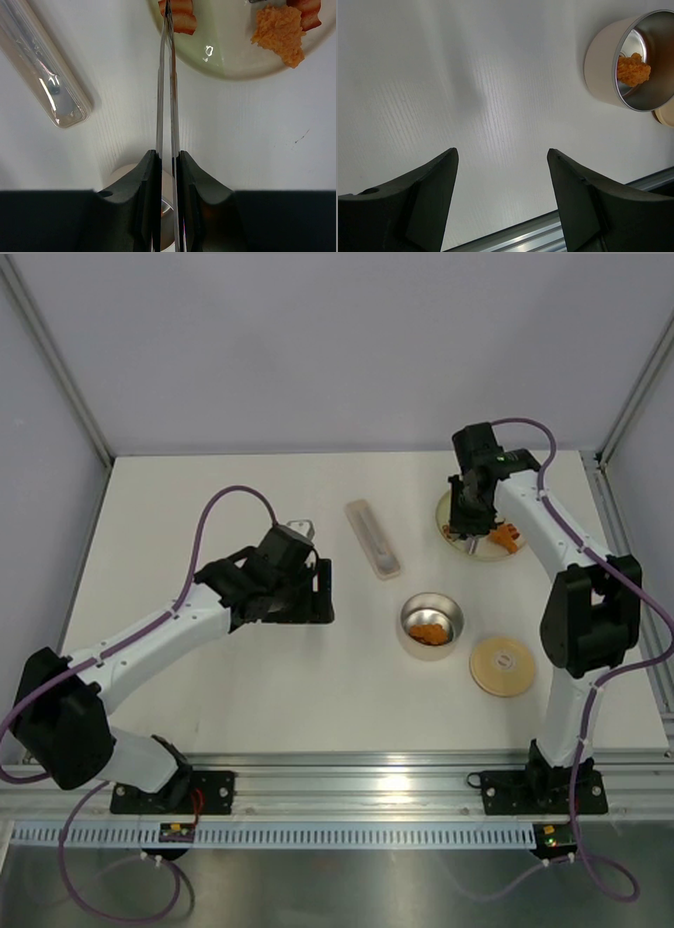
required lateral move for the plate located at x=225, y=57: right
